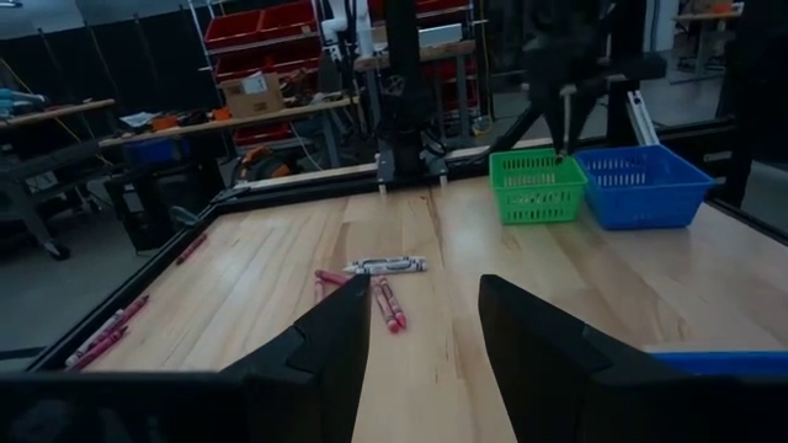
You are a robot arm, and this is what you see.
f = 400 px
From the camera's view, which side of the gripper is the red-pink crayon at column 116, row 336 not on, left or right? Right
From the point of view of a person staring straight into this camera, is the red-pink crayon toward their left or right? Right
